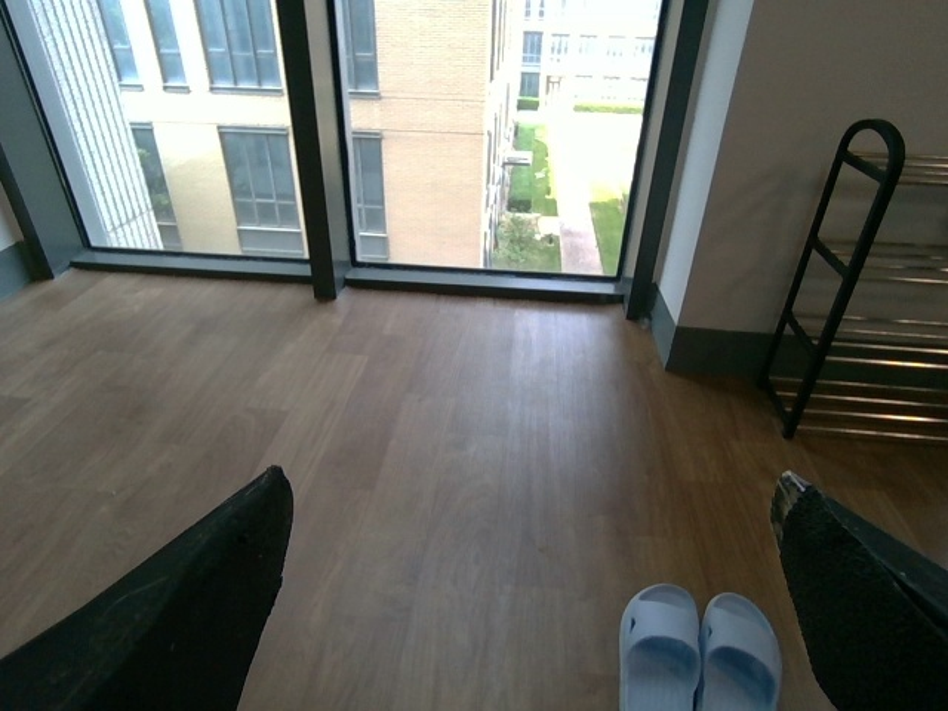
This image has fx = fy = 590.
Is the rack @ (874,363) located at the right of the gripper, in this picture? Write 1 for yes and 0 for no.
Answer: 1
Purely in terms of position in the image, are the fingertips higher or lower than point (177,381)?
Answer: Lower.
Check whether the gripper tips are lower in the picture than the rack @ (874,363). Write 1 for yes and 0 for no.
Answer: 1.
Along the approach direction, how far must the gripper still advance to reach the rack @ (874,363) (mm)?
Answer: About 8 millimetres.
